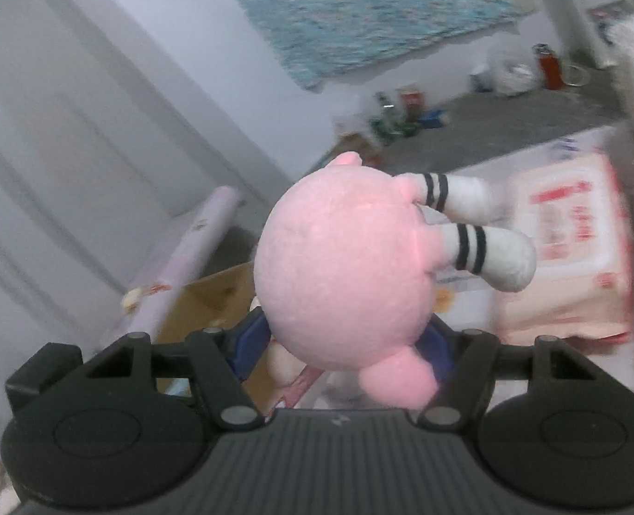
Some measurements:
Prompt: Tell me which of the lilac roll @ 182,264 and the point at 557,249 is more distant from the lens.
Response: the lilac roll @ 182,264

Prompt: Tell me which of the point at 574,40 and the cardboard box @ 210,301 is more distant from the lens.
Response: the point at 574,40

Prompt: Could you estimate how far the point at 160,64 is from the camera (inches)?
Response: 52.9 in

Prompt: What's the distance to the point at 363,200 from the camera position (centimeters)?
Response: 10.0 cm

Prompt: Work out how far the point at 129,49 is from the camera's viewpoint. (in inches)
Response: 51.9 in

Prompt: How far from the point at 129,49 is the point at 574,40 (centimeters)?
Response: 214.6 cm

